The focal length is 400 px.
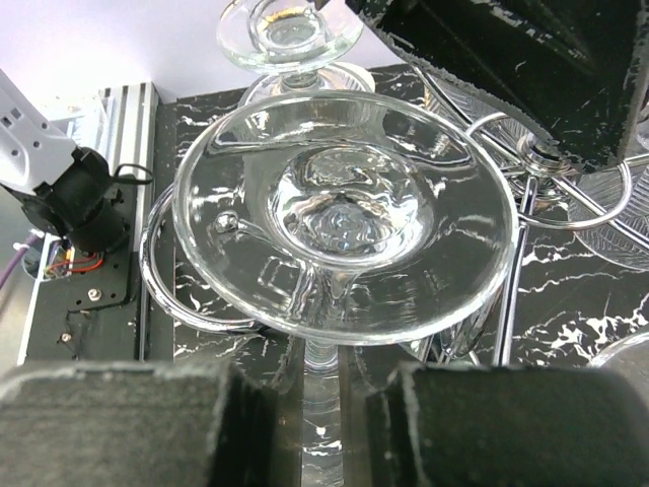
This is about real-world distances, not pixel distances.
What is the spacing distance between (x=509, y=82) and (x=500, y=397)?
10.0cm

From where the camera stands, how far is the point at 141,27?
0.60m

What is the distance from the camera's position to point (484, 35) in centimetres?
9.8

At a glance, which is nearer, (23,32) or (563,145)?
(563,145)

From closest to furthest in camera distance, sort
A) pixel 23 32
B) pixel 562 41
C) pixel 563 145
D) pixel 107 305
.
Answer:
pixel 562 41 < pixel 563 145 < pixel 107 305 < pixel 23 32

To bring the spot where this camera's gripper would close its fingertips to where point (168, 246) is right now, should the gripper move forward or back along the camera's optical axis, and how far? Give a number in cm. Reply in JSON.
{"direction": "forward", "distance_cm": 36.3}

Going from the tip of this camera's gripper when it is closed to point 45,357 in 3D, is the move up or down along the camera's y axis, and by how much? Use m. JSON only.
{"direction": "down", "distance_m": 0.101}

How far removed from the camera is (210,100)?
64.3 cm

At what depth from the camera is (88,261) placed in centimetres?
48.6

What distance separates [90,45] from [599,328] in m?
0.80

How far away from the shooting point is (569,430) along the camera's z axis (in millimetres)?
31

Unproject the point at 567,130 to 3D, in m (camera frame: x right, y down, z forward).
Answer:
(0.066, -0.033, 0.109)

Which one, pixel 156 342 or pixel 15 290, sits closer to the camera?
pixel 156 342

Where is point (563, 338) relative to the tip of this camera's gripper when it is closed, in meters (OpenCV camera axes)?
(0.256, 0.078, 0.276)

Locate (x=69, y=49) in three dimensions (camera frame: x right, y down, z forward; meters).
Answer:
(-0.399, -0.305, 0.604)

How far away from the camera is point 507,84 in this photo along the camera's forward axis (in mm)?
107

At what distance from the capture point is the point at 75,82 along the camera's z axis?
652mm

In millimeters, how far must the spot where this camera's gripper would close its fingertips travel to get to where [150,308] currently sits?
389

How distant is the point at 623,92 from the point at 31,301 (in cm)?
57.6

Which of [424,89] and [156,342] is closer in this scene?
[156,342]

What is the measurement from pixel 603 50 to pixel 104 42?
71.2 cm

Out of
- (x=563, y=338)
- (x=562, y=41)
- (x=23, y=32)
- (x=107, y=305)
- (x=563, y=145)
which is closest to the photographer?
(x=562, y=41)

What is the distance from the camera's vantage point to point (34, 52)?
599mm

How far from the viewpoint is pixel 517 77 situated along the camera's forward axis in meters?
0.10

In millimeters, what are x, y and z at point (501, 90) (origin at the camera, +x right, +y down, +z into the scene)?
(48, -43, 109)

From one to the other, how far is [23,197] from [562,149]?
1.506 ft
